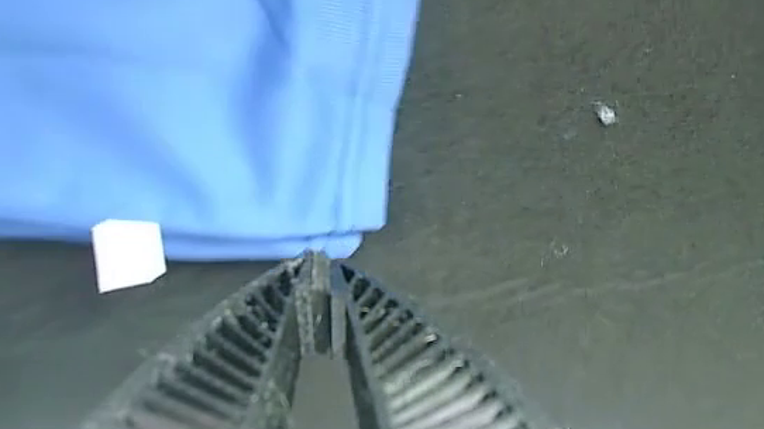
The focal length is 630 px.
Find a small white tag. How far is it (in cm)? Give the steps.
Position in the image: (127, 254)
Edge pixels: (124, 220), (133, 286)
Size in pixels = sqrt((133 - 124)**2 + (286 - 220)**2) = 67 px
Real size ~ 2.0 cm
Distance from the camera = focal length * real size / size in pixels = 630 * 2.0 / 67 = 18.8 cm
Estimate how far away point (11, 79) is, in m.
0.185
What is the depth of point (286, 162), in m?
0.204
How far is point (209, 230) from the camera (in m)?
0.196
